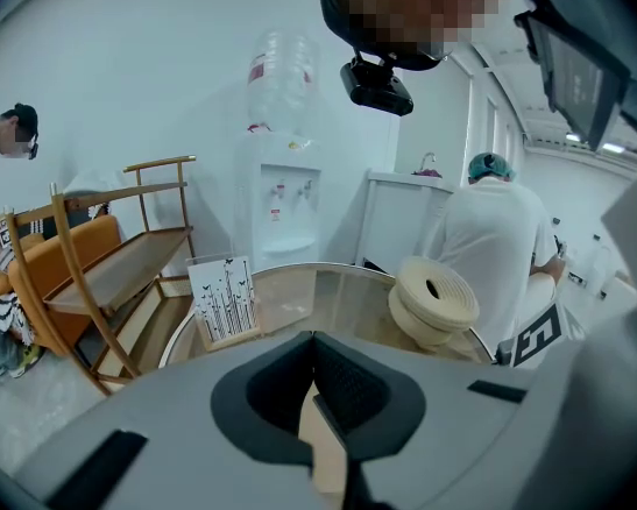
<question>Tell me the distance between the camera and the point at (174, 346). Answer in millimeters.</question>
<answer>roughly 215mm</answer>
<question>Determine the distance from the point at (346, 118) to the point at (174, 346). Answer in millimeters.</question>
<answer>roughly 1282mm</answer>
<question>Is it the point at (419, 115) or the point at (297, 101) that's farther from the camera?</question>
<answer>the point at (419, 115)</answer>
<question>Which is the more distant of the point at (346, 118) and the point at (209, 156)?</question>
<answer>the point at (346, 118)</answer>
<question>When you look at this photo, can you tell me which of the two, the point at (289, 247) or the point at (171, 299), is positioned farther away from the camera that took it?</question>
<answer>the point at (171, 299)</answer>
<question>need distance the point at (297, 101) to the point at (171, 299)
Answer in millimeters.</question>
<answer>roughly 1175mm</answer>
